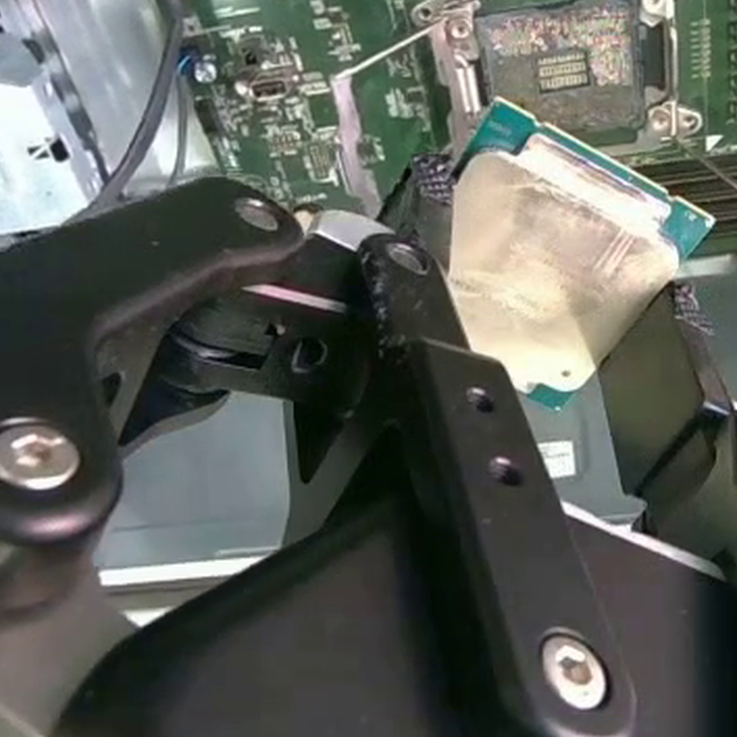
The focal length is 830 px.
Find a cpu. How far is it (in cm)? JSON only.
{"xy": [546, 246], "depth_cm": 14.4}
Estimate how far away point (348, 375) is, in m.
0.11
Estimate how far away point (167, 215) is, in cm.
9.4
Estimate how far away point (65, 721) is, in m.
0.05
